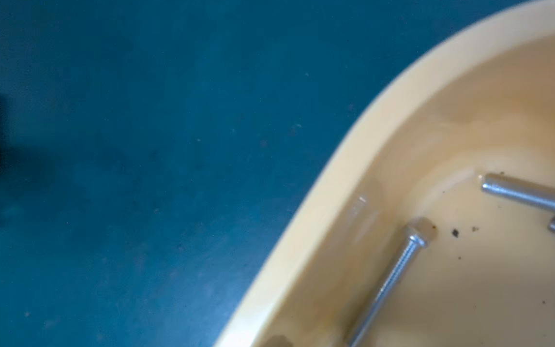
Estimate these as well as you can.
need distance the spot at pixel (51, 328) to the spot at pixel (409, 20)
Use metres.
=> Straight line: 0.181 metres.
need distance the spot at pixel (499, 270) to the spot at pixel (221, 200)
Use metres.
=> Straight line: 0.104 metres.
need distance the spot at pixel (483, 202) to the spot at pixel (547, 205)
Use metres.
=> Straight line: 0.020 metres.
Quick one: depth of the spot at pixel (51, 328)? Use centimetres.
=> Roughly 15.0 centimetres from the viewpoint.
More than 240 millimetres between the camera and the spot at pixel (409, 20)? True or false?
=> False.
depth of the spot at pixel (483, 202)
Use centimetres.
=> It's 9.9 centimetres away.
